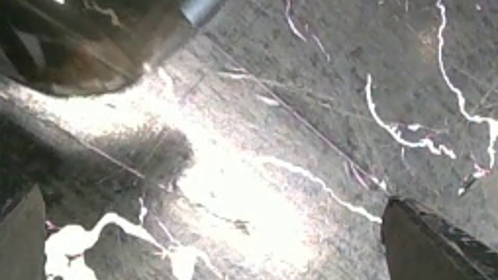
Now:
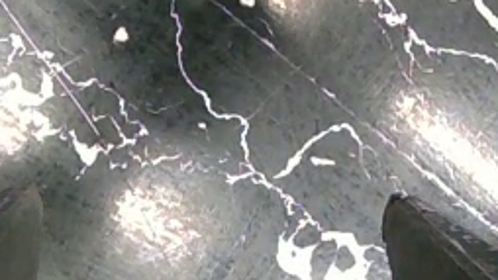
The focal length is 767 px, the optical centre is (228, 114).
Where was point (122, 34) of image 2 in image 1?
out of view
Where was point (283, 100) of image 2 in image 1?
out of view
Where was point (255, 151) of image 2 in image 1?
out of view
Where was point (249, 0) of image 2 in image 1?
out of view
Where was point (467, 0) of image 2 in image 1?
out of view
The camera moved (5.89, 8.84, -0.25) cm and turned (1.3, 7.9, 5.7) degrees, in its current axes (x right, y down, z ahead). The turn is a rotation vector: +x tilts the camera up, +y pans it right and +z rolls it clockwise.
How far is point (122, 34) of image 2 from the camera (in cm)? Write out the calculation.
In image 1: out of view, so can't triangulate
Estimated depth: about 23.3 cm
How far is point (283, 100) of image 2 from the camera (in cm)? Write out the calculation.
In image 1: out of view, so can't triangulate
Estimated depth: about 26.6 cm
